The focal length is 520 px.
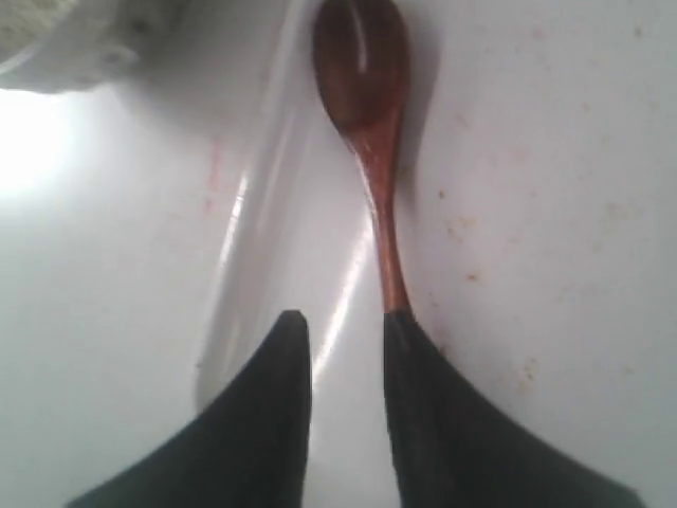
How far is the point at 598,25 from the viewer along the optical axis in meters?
0.177

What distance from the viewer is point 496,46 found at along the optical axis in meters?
0.190

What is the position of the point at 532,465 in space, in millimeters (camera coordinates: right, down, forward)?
(24, 30, 66)

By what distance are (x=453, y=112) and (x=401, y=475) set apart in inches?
5.24

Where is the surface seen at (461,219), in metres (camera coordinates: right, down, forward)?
(0.044, -0.003, 0.185)

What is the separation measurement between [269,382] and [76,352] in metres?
0.196

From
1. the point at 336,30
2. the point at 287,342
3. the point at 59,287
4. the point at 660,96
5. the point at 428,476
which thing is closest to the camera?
the point at 428,476

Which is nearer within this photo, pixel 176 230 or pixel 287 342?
pixel 287 342

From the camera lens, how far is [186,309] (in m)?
0.229

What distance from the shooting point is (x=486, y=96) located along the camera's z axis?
189 mm

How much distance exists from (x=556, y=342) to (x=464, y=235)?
0.148 ft

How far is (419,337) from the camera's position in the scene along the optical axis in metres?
0.104

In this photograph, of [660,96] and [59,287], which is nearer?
[660,96]

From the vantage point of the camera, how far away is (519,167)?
180 millimetres

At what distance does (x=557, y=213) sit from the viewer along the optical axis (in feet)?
0.566

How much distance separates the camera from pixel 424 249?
189 mm

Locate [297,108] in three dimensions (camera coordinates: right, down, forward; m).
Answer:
(-0.017, -0.051, 0.221)

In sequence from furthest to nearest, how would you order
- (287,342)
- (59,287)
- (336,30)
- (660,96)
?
(59,287) > (336,30) > (660,96) > (287,342)

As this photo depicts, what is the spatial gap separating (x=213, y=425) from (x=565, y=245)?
134 mm

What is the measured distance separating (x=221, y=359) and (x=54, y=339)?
10.2 cm

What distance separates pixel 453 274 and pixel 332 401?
65mm

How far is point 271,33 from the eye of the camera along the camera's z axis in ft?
0.768

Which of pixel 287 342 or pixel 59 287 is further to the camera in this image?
pixel 59 287
